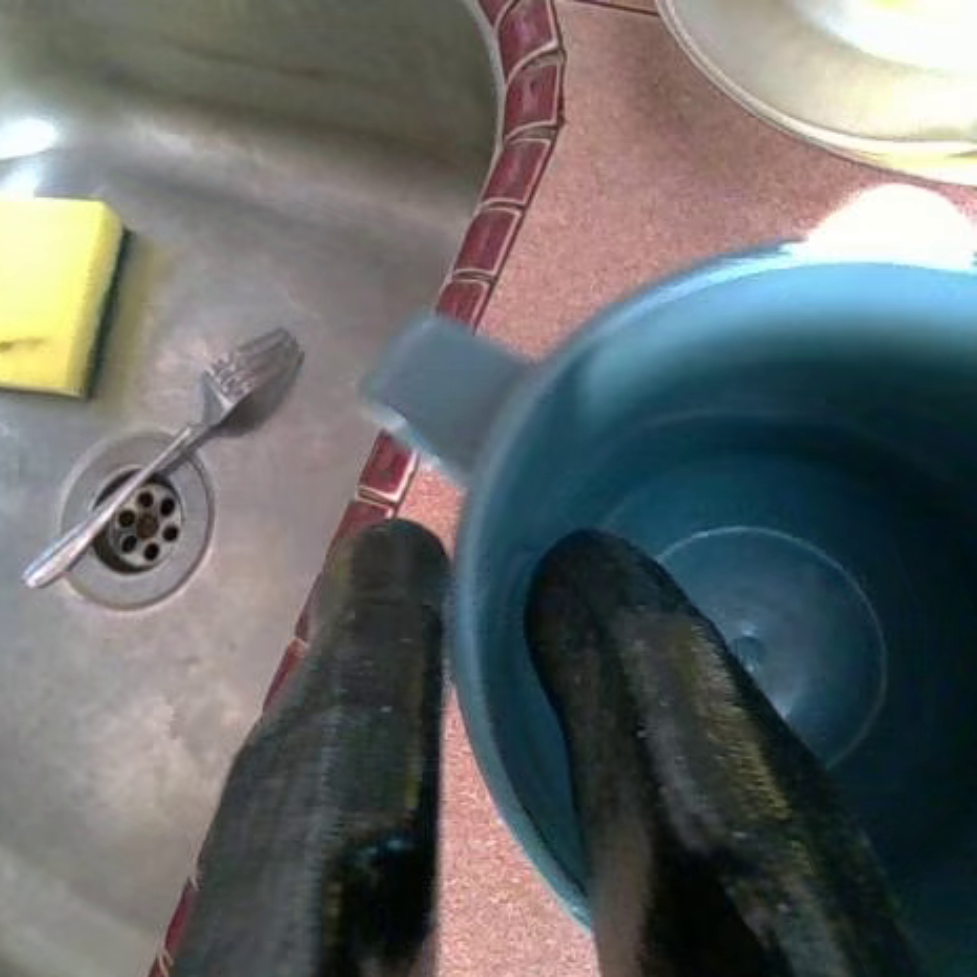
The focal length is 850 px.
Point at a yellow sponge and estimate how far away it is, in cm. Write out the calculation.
Location: (40, 253)
Endpoints: (19, 387), (53, 199)
Apparent size = √((53 − 19)² + (387 − 199)²) = 191 px
True size ≈ 9.5 cm
Depth = focal length × true size ÷ apparent size = 850 × 9.5 ÷ 191 = 42.3 cm
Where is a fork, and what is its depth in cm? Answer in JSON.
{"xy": [265, 358], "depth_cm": 39.6}
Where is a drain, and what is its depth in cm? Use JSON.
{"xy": [150, 551], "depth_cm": 39.9}
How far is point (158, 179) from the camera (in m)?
0.425
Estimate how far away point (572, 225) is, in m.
0.199
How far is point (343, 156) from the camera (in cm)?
37.9
